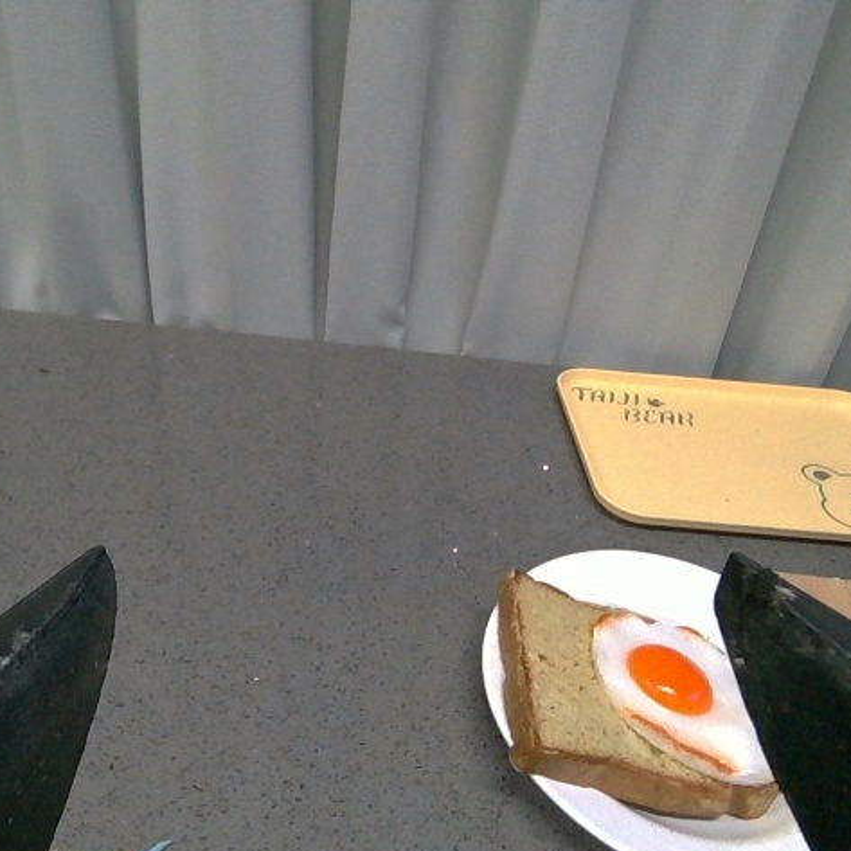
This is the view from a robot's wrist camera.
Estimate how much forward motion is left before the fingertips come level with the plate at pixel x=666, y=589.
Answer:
About 27.1 centimetres.
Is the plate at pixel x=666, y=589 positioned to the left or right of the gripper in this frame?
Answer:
My answer: right.
